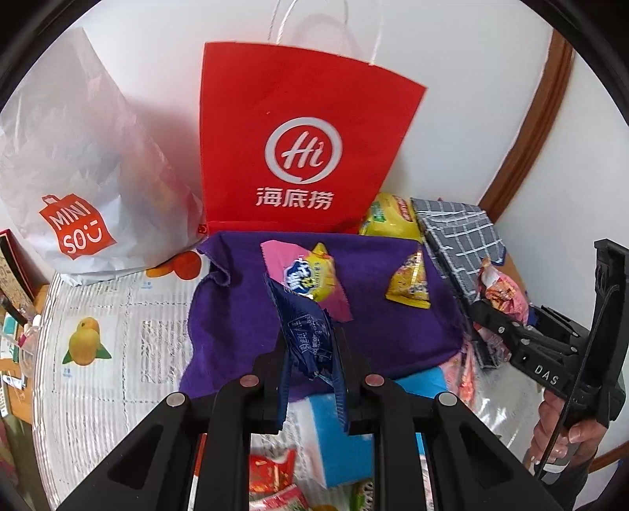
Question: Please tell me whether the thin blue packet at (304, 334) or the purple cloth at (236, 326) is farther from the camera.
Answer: the purple cloth

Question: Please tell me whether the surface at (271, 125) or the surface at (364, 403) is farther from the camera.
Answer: the surface at (271, 125)

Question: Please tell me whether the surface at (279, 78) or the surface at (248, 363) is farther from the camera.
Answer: the surface at (248, 363)

